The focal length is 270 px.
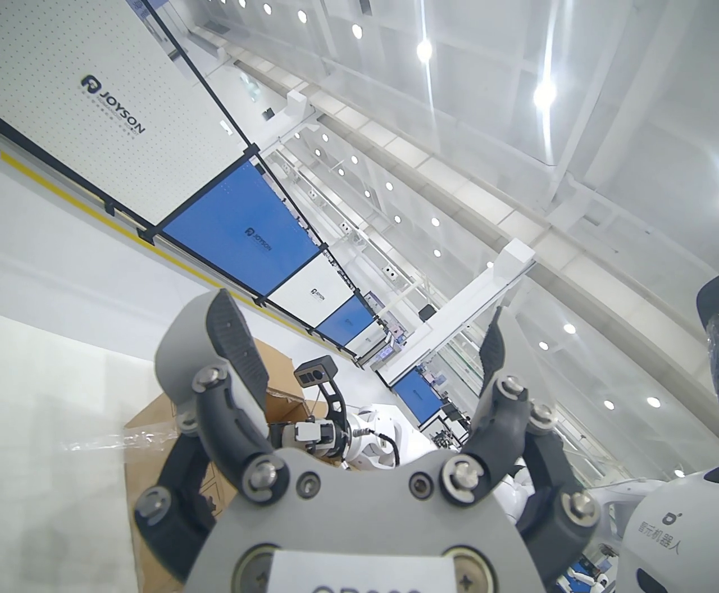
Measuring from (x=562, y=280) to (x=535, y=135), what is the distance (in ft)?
14.031

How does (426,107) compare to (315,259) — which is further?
(426,107)

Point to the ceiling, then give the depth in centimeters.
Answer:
[505,168], 838.2 centimeters

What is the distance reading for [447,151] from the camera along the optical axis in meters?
9.350

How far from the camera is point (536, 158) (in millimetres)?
7560

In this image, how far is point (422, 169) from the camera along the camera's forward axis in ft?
31.564

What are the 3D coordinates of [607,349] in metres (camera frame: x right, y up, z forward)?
(7.329, -1.589, 7.799)

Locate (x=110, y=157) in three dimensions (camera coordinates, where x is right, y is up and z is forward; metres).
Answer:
(-1.710, 0.932, 1.670)

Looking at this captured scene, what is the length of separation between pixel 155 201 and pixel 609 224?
976.7 centimetres

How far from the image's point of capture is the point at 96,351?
449 millimetres

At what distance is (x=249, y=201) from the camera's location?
2503 millimetres

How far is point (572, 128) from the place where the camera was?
6.363 m

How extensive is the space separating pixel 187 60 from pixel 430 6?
26.814 feet

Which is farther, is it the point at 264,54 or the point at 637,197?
the point at 264,54

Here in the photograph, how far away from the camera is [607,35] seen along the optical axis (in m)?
4.363

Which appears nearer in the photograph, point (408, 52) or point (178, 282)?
point (178, 282)

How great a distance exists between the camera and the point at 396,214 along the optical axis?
1113.7 centimetres

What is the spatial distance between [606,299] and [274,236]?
27.671 ft
